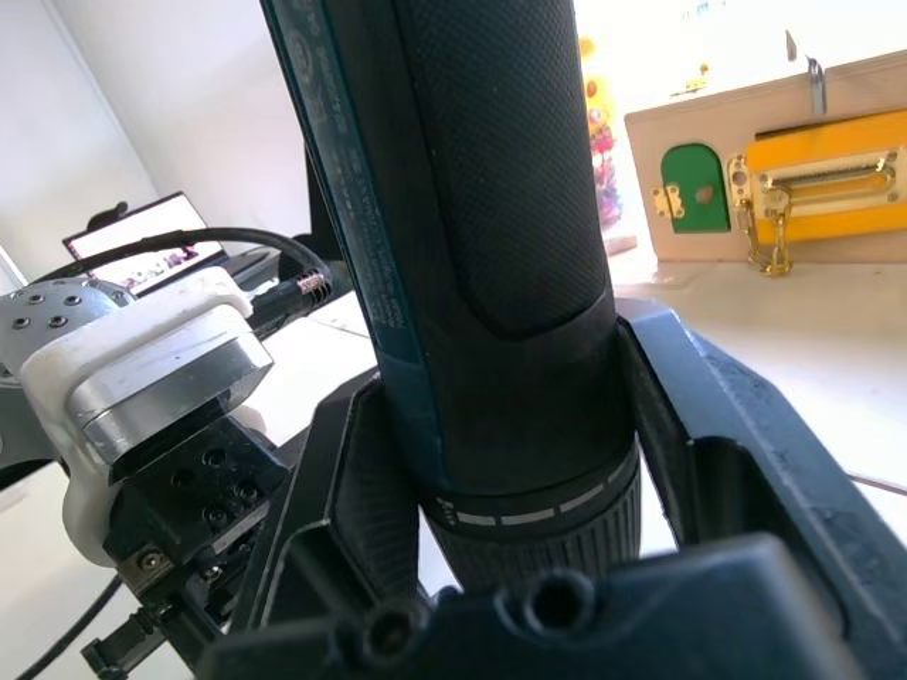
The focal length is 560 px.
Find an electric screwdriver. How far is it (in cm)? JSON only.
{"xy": [442, 119], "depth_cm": 5.9}
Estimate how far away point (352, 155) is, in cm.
6.3
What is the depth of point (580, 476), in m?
0.077
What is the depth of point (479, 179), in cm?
6.2
